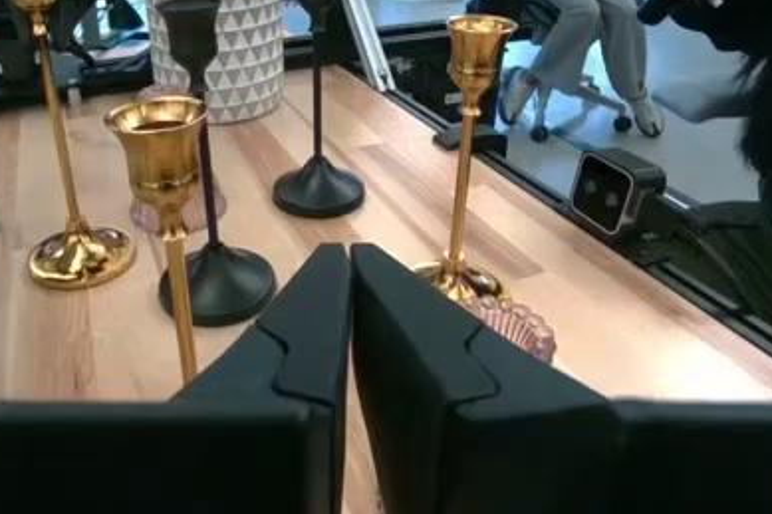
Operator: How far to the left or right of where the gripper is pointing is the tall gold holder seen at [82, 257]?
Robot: left 14.2 cm
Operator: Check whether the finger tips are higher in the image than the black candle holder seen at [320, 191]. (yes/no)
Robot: no
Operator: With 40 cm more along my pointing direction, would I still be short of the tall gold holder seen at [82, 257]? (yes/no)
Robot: no
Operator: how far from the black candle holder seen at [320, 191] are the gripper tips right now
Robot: 35.9 cm
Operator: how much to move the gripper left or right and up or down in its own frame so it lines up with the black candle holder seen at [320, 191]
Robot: right 0.9 cm / down 12.2 cm
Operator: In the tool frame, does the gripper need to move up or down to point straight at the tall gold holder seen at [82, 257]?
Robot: down
